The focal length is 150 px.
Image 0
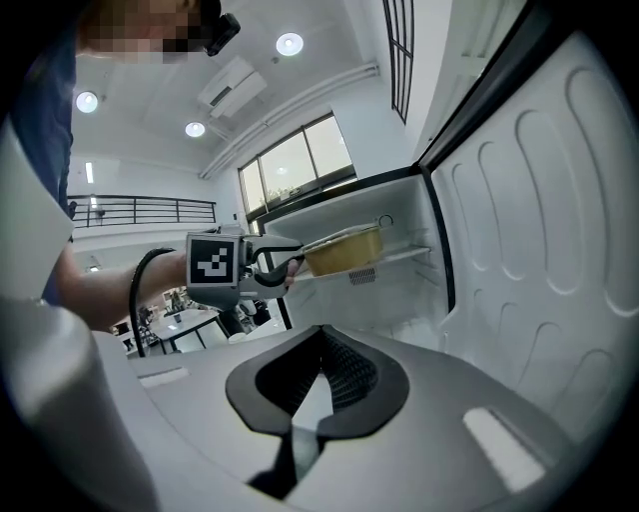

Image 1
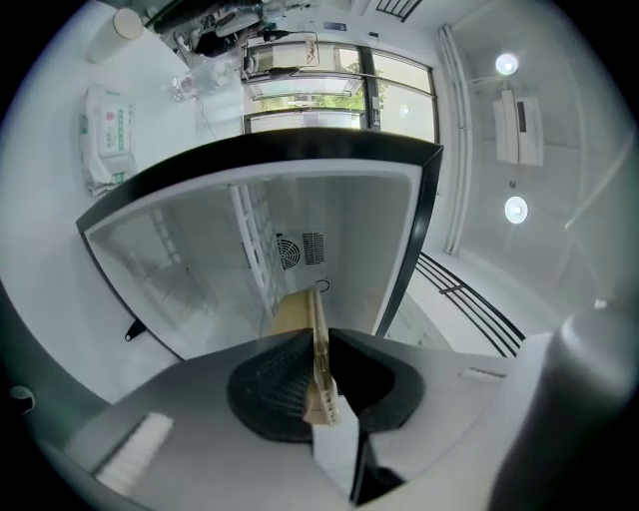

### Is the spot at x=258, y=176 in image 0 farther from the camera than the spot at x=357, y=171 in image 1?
yes

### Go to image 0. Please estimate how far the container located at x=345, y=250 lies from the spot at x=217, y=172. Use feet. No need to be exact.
18

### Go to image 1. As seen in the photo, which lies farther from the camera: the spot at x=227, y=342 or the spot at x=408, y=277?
spot at x=227, y=342

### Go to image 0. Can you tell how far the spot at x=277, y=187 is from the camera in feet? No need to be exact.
12

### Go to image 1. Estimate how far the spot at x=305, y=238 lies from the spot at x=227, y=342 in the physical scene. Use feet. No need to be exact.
1

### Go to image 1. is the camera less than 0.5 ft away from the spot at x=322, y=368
yes

